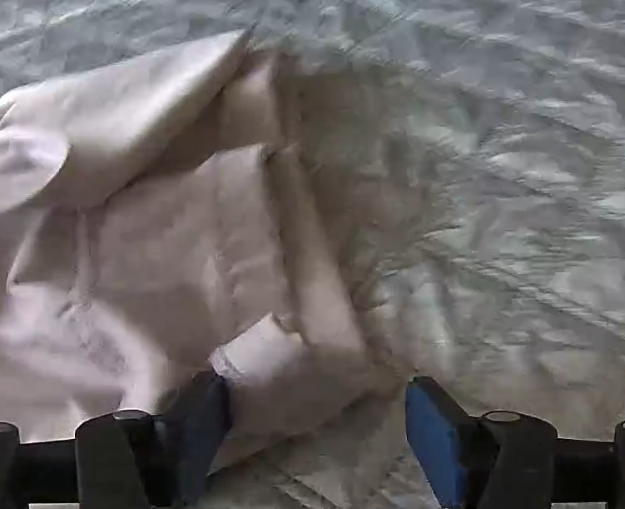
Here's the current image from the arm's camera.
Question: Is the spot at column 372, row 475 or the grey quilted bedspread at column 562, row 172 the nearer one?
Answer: the spot at column 372, row 475

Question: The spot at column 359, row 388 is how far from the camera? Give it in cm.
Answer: 14.2 centimeters

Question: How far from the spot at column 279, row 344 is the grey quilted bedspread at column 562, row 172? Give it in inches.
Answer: 5.0 inches

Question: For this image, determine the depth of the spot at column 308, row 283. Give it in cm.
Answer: 16.6 centimeters

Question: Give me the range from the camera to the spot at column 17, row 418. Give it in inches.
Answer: 5.7 inches

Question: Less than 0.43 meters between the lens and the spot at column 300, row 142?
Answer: yes

